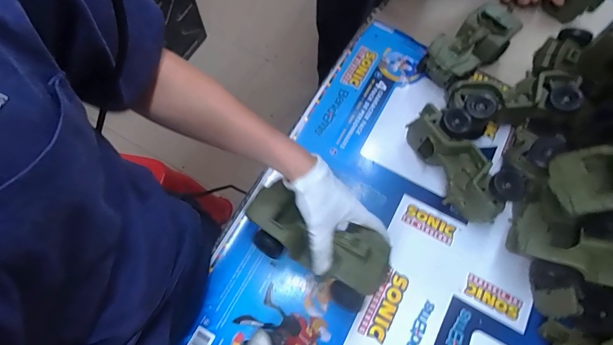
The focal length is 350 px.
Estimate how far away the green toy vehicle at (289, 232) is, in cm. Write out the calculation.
Edge pixels: (254, 198), (382, 283)
True size ~ 18.4 cm
Size in the image = sqrt((382 - 254)**2 + (283 - 198)**2) = 154 px
Depth = focal length * true size / size in the image = 350 * 18.4 / 154 = 41.8 cm
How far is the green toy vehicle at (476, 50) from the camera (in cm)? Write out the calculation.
Edge pixels: (419, 71), (509, 8)
True size ~ 18.9 cm
Size in the image = sqrt((509 - 419)**2 + (71 - 8)**2) = 110 px
Depth = focal length * true size / size in the image = 350 * 18.9 / 110 = 60.1 cm
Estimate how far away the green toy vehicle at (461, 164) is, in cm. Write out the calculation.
Edge pixels: (412, 120), (497, 216)
True size ~ 18.9 cm
Size in the image = sqrt((497 - 412)**2 + (216 - 120)**2) = 128 px
Depth = focal length * true size / size in the image = 350 * 18.9 / 128 = 51.7 cm
